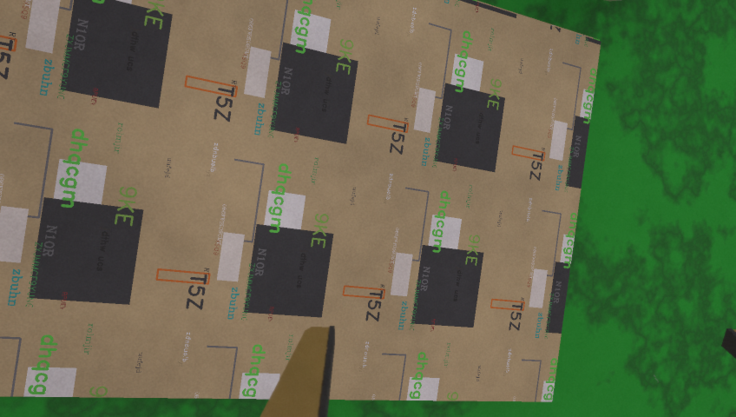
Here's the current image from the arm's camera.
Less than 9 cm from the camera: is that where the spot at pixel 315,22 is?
no
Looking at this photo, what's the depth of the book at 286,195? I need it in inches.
7.0
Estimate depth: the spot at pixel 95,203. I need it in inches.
6.2
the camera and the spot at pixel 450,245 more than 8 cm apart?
yes
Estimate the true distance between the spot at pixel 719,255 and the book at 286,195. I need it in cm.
25.4
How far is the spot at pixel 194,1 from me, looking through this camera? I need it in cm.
16.6
